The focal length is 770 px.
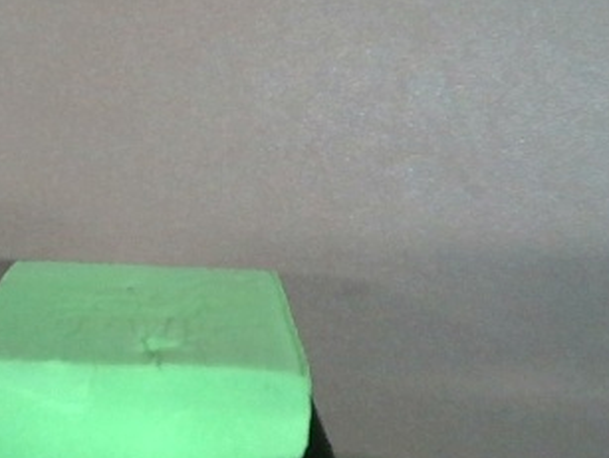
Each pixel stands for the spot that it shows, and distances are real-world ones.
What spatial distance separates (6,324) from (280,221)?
9.7cm

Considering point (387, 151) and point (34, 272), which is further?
point (387, 151)

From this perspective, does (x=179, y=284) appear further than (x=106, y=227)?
No

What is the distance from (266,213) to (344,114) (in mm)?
34

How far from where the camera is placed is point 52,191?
0.194m

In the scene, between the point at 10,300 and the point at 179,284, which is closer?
the point at 10,300

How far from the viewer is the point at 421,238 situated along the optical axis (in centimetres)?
22.0

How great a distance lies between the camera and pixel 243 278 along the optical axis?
0.557 ft

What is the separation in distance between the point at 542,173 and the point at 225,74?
3.70 inches

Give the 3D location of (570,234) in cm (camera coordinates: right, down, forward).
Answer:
(7.4, 0.1, 23.2)

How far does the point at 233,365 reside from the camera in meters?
0.118

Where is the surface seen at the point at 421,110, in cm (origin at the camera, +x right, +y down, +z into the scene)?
(3.2, -3.3, 21.8)

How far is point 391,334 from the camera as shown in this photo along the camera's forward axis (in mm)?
220

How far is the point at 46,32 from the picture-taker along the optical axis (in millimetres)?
190

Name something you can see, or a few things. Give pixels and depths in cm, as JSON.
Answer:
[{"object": "green block", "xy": [123, 383], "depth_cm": 11.4}]

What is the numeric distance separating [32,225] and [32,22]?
0.174 feet

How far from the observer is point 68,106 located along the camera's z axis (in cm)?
19.3

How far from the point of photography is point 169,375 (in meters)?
0.115
